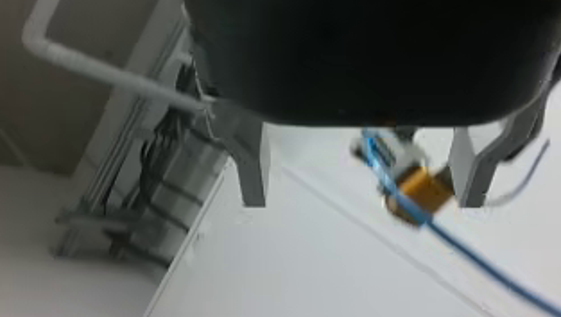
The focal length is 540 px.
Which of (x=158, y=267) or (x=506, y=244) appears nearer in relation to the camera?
(x=506, y=244)

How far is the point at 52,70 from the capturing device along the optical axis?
227.7 centimetres

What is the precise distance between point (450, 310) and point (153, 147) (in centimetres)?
122.2

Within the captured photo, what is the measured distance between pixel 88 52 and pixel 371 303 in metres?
1.672

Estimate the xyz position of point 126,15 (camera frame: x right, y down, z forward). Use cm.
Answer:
(-63.4, -59.3, 233.3)

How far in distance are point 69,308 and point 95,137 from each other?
40.36 inches

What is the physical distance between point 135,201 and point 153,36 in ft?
2.454

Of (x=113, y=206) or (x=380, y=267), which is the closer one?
(x=380, y=267)

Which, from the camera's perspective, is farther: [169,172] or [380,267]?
[169,172]

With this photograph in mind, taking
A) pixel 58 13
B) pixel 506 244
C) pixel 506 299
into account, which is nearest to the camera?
pixel 506 299

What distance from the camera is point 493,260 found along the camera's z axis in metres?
1.297

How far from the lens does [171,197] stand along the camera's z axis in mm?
2020

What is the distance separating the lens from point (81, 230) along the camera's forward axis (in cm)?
189.9

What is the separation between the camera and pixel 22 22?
2.133m

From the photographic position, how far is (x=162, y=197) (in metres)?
2.047

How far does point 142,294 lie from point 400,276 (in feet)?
3.406

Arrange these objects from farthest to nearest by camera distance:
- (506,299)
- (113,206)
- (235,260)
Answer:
(113,206)
(235,260)
(506,299)

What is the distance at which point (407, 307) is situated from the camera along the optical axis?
3.744ft

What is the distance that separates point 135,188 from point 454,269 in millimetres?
1246

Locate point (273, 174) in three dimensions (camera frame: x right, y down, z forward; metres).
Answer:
(-0.019, 0.044, 1.477)

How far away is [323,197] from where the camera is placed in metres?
1.349

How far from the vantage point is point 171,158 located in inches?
78.93

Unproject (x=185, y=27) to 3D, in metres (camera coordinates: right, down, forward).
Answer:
(-0.300, -0.416, 1.776)
